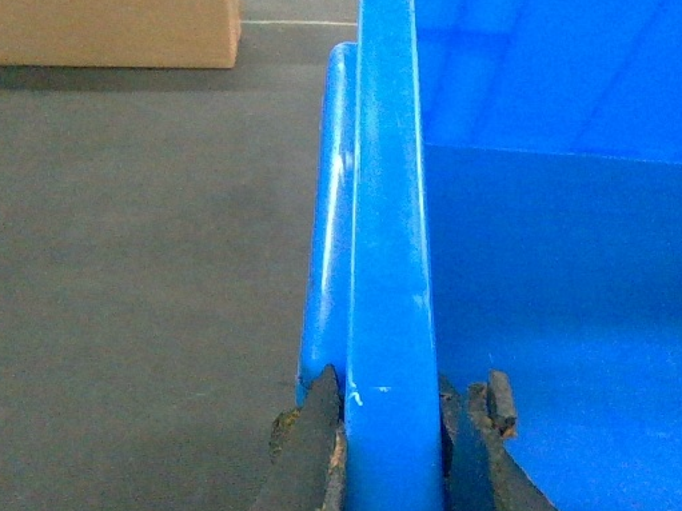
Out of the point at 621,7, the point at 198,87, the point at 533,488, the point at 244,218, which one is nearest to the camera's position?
the point at 533,488

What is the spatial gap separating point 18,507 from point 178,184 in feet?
1.510

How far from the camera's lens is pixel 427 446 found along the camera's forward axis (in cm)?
8.0

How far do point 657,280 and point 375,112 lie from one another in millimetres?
238

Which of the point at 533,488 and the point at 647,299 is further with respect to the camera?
the point at 647,299

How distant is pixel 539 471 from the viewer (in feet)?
0.745

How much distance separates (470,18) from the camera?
0.248 metres

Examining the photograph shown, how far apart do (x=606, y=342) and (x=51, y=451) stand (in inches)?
14.32

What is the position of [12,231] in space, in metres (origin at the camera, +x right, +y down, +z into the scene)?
(-0.348, -0.025, 0.569)

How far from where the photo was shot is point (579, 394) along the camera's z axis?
0.256 metres

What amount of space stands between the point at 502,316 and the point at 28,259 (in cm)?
47.0

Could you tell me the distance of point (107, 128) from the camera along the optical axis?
28.79 inches

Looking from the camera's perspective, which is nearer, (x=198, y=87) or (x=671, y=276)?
(x=671, y=276)

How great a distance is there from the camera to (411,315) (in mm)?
91

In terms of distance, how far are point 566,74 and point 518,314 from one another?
0.409 ft

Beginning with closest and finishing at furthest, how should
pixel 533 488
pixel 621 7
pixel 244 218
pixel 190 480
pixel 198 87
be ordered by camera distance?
pixel 533 488, pixel 621 7, pixel 190 480, pixel 244 218, pixel 198 87

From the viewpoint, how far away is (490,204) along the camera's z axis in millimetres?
294

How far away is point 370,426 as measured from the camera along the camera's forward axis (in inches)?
3.11

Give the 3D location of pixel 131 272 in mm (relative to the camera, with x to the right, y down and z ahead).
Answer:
(-211, 18, 544)

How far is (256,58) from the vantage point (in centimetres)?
130.3

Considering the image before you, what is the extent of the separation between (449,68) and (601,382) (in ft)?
0.563

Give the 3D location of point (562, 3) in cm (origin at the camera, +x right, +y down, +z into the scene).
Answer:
(9.9, -11.3, 24.2)

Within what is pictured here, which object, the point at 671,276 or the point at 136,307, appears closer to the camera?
the point at 671,276
